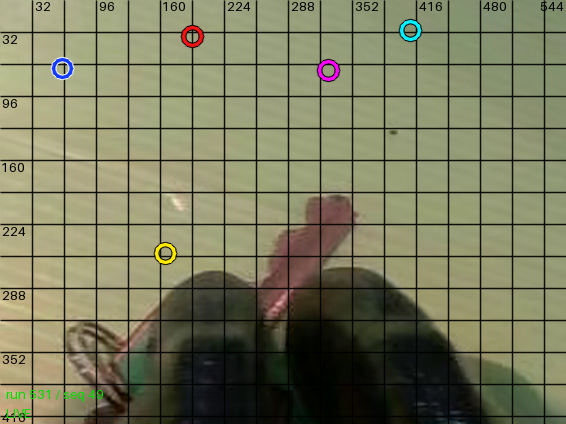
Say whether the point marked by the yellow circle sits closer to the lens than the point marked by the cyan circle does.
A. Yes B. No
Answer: A
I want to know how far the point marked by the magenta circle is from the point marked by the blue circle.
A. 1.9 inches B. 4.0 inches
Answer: A
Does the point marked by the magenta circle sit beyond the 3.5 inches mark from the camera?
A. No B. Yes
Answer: B
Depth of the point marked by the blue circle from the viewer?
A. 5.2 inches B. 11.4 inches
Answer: A
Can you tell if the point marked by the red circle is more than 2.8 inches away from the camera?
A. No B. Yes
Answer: B
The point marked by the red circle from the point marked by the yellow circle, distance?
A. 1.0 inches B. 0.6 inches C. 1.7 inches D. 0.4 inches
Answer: C
